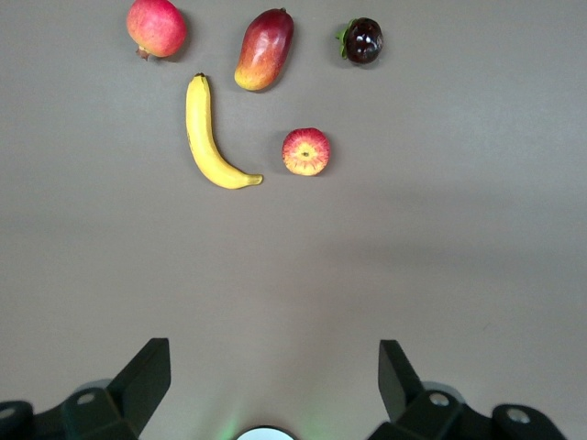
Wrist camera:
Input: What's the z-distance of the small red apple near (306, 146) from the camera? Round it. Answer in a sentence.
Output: The depth of the small red apple near (306, 146) is 53cm.
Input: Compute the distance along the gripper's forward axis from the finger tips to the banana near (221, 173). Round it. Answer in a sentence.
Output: Along the gripper's pointing direction, the banana lies ahead of the fingertips by 41cm.
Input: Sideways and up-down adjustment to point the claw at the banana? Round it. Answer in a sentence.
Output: In the wrist camera view, aligning the jaws with the banana takes a move of 11cm left and 11cm up.
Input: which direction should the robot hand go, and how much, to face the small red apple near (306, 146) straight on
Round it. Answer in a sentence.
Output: Lining the jaws up with the small red apple near (306, 146) requires a translation of 2cm right and 14cm up.
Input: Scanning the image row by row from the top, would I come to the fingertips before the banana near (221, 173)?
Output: No.
